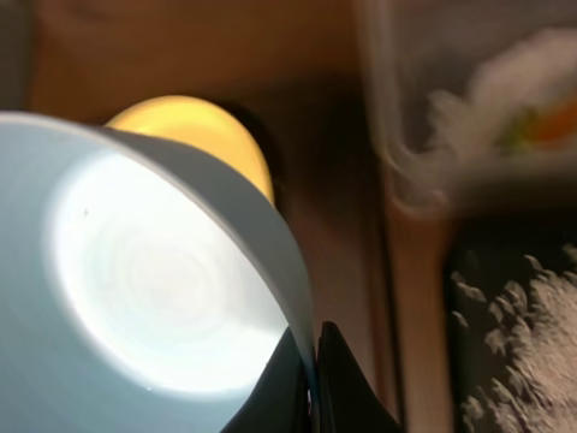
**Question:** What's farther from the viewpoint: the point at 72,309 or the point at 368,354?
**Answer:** The point at 368,354

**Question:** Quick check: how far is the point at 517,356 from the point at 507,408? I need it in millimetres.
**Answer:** Roughly 31 mm

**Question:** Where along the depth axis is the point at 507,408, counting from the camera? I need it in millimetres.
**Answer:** Roughly 229 mm

